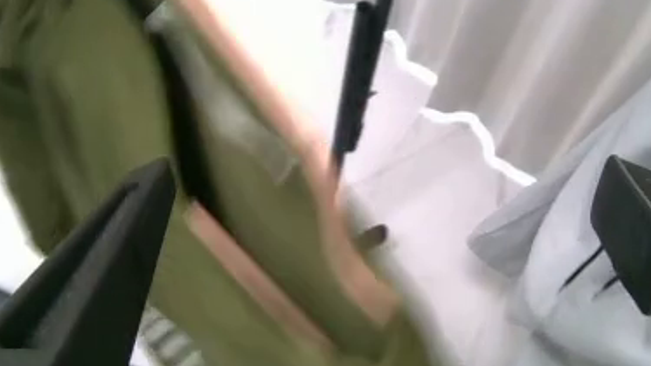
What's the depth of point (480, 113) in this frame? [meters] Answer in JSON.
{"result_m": 1.59}
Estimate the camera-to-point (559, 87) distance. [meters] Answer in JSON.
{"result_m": 1.28}
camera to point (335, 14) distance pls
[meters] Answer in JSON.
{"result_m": 1.86}
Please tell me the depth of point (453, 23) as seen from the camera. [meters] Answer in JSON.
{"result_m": 1.45}
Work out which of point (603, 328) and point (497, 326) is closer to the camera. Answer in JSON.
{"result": "point (603, 328)"}
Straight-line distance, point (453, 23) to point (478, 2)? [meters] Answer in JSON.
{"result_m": 0.11}
